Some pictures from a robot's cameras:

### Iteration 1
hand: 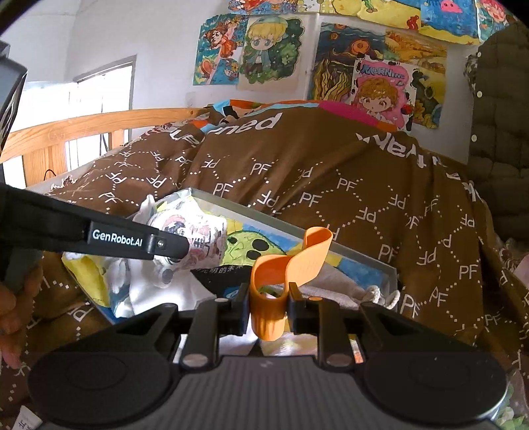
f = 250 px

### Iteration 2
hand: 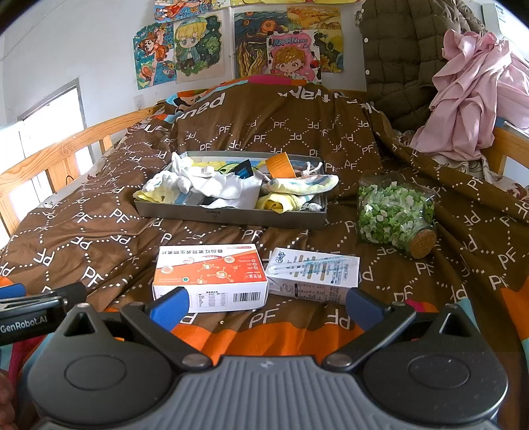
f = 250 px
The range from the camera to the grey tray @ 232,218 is 40.6 cm.
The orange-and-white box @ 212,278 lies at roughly 25.9 cm from the camera.
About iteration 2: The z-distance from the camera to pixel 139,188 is 45.7 cm.
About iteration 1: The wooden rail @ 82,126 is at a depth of 42.2 cm.
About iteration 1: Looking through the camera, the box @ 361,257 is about 32.4 cm away.
